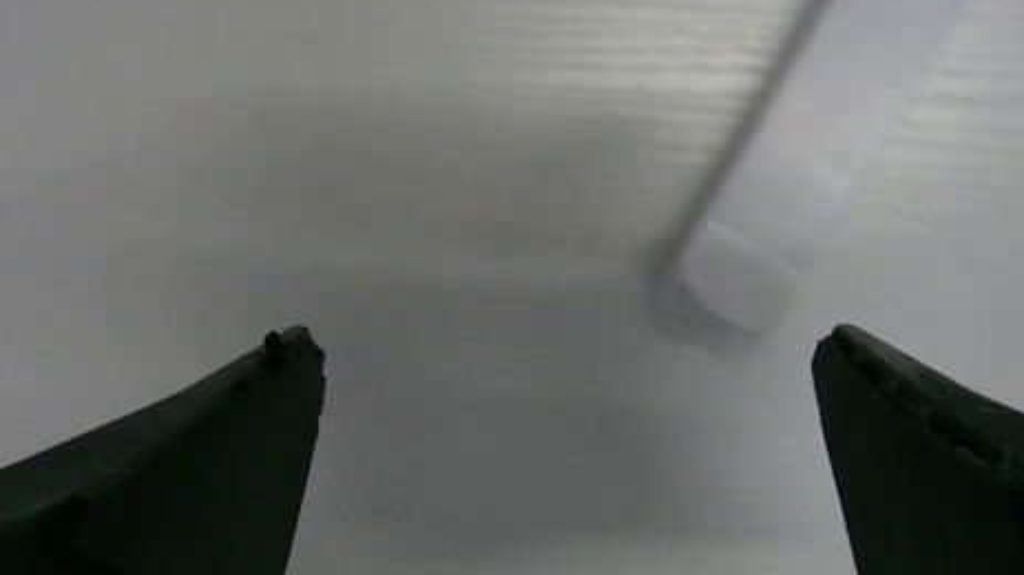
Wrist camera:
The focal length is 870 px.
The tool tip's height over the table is 8.3 cm.
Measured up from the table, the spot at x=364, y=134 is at 0.0 cm.
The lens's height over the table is 22.8 cm.
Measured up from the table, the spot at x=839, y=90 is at 1.9 cm.
